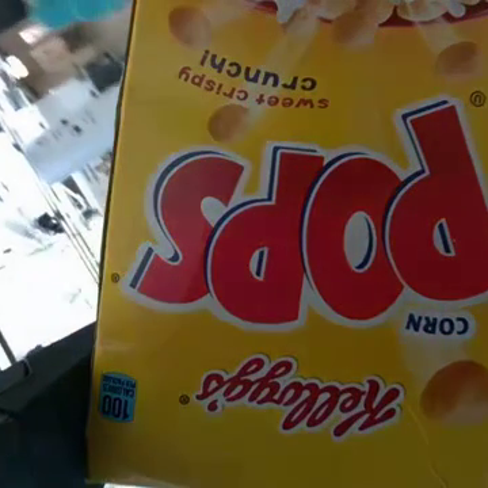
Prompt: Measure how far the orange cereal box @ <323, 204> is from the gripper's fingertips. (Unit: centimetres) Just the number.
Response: 4.9

